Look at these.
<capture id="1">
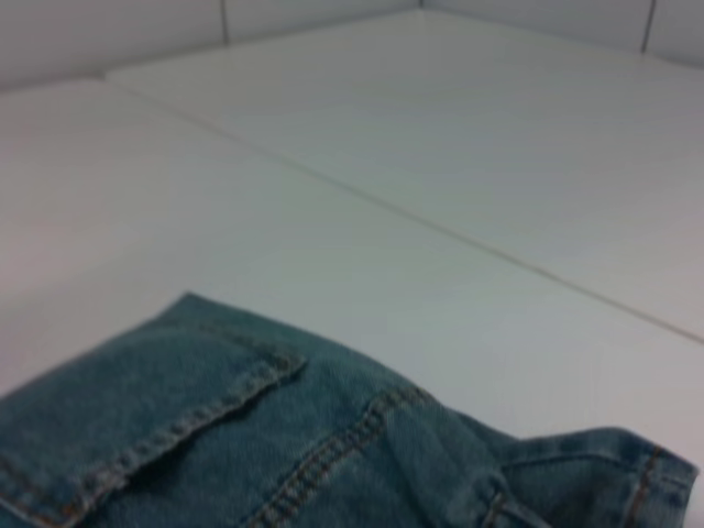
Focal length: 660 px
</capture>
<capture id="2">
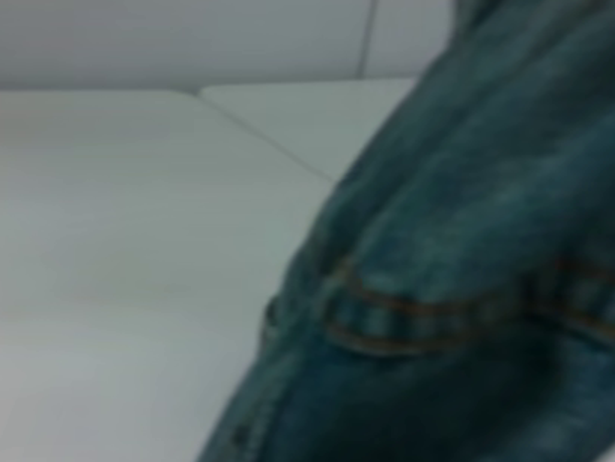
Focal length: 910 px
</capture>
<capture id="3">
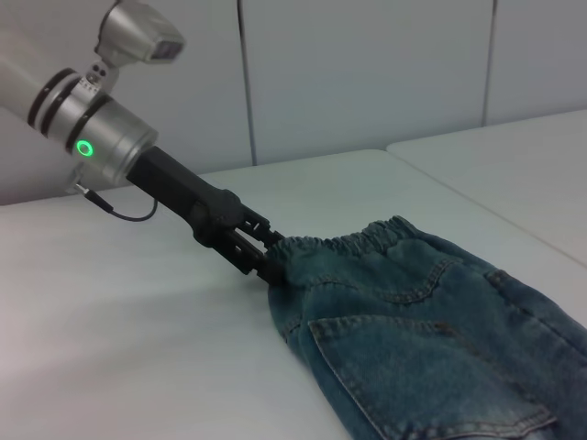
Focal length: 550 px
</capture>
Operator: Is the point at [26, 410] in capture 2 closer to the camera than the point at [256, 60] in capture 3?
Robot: yes
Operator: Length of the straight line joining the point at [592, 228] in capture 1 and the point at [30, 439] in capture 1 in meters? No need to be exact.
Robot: 0.39 m
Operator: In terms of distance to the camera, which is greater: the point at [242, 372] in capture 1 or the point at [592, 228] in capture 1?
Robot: the point at [592, 228] in capture 1
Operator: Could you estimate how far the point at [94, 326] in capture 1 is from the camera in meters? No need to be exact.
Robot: 0.38 m
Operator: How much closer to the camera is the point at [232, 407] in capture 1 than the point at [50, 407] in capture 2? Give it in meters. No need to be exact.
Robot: 0.08 m
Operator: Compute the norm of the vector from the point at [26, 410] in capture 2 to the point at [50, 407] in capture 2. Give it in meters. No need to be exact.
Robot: 0.01 m
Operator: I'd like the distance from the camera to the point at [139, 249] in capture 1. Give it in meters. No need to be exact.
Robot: 0.45 m
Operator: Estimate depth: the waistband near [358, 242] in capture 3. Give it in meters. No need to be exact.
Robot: 0.52 m
